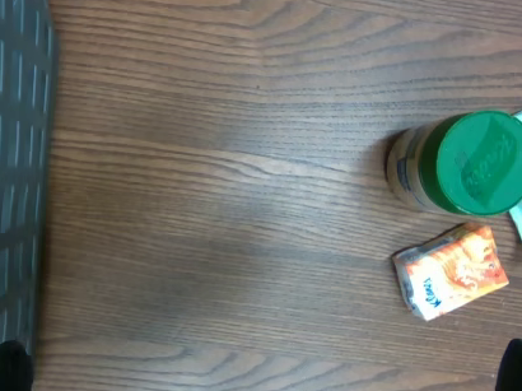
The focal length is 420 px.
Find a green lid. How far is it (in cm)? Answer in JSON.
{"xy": [480, 154], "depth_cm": 23.8}
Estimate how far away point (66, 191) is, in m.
0.32
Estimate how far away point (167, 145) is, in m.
0.33
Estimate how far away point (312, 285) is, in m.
0.34
